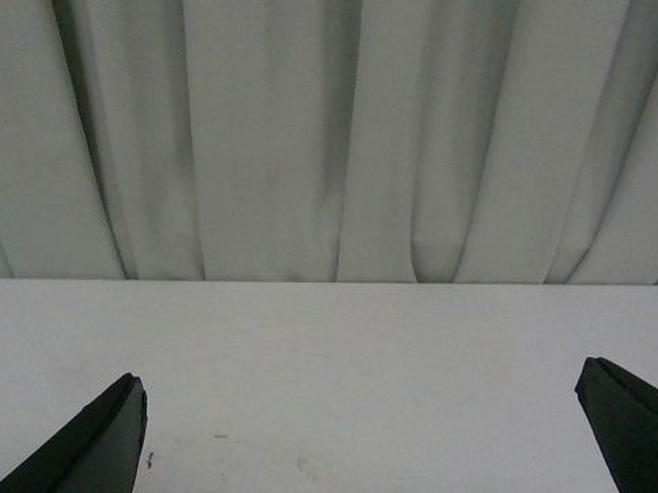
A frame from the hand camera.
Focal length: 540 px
From the viewpoint of this shot, is the spot at (518, 246) under 23 centimeters away? No
what is distance between the spot at (518, 246) and the spot at (237, 391) Approximately 31.1 centimeters
Who is nearer to the camera, the spot at (272, 2) or the spot at (0, 265)? The spot at (272, 2)
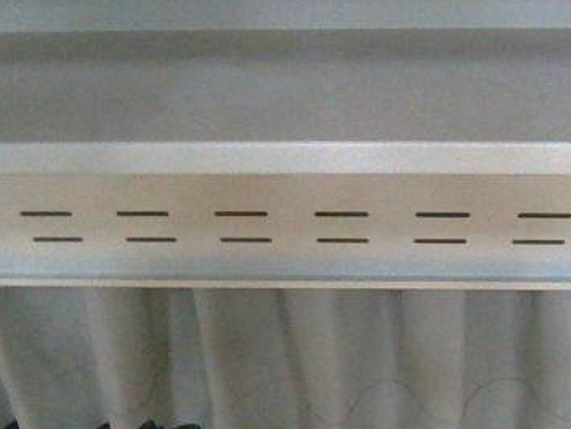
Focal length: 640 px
From the viewpoint of this shot, is the spot at (139, 340) under 200 centimeters away? Yes
what is distance between the spot at (247, 416) and the spot at (139, 340) Approximately 16.0 centimeters
Who is nearer to the camera, the spot at (247, 416) or the spot at (181, 96)? The spot at (181, 96)
